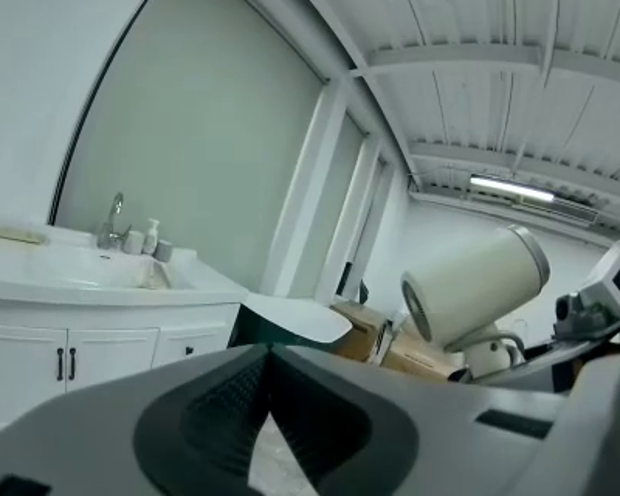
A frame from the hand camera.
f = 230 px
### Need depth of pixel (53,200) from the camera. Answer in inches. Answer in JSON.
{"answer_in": 25.4}

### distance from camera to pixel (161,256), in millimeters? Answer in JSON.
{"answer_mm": 958}

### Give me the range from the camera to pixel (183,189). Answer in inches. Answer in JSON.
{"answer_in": 47.0}

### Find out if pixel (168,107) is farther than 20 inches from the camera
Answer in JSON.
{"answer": true}

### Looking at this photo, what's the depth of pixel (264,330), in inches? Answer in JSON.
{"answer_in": 44.7}

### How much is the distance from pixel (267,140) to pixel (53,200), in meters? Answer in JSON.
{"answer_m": 1.418}

